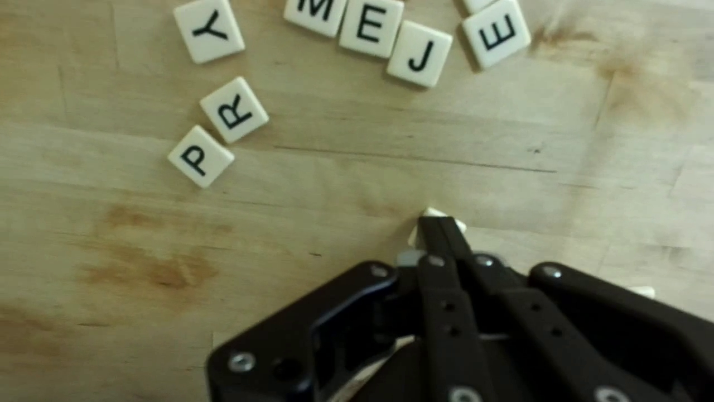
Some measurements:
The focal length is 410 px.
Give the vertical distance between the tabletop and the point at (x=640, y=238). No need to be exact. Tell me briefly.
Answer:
Its height is 0 inches.
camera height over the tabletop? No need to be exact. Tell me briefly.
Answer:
It's 6 inches up.
